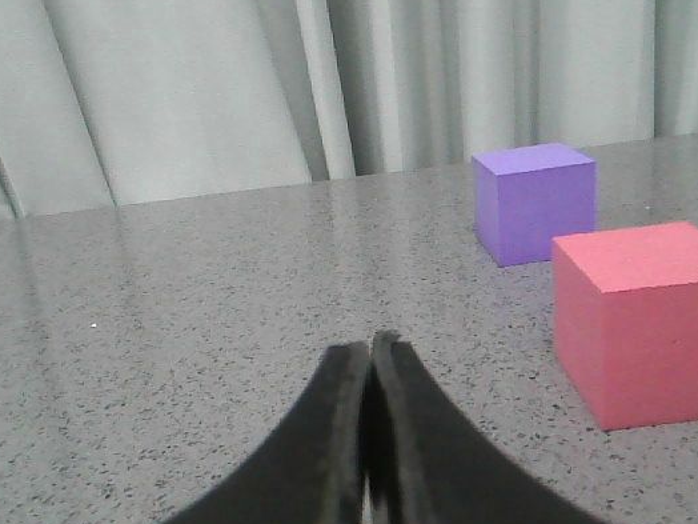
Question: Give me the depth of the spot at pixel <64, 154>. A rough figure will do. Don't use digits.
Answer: Sixty-three centimetres

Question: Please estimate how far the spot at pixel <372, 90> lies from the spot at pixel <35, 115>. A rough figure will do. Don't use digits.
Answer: Thirty-two centimetres

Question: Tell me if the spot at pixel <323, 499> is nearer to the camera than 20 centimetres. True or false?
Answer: True

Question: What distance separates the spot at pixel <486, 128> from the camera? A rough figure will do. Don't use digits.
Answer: Sixty-five centimetres

